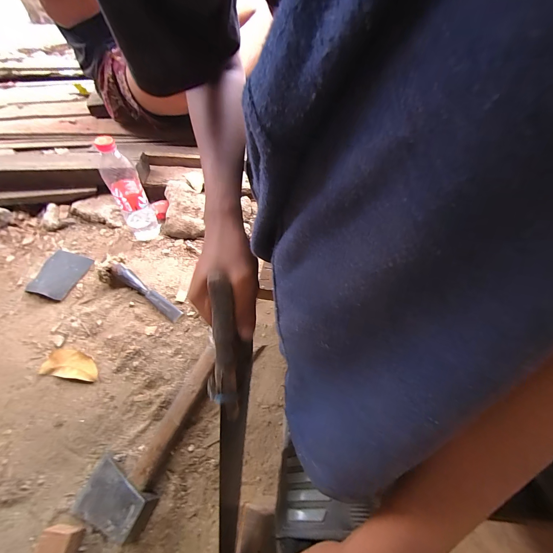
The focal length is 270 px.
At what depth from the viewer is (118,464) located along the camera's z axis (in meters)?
0.388

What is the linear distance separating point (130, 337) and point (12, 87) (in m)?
1.308

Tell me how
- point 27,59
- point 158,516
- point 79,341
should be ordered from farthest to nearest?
point 27,59 → point 79,341 → point 158,516

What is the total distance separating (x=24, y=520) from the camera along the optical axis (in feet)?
1.198

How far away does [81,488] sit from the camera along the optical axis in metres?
0.383

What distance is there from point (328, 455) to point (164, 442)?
0.306m

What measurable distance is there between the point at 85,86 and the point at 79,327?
985 millimetres

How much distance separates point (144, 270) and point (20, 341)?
24.9cm

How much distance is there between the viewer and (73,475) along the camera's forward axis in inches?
15.37

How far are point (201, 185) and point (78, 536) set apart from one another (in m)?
0.671

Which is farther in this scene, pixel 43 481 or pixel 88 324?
pixel 88 324

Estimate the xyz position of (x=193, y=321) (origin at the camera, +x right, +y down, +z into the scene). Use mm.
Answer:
(-158, 88, 510)

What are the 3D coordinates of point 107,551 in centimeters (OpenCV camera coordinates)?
(-22.4, 36.5, 34.6)

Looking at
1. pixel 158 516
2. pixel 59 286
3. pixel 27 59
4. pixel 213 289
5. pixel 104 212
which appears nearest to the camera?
pixel 213 289

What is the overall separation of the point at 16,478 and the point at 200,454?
0.882 ft

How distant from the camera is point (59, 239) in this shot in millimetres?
660

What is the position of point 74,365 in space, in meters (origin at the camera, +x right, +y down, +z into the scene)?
(-0.356, 0.159, 0.470)

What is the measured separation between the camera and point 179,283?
566 millimetres

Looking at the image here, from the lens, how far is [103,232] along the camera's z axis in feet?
2.170

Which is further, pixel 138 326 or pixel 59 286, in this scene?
pixel 59 286

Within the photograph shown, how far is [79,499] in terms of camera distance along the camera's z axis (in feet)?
1.231

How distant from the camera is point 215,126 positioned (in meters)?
0.308

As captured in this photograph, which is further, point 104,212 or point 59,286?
point 104,212
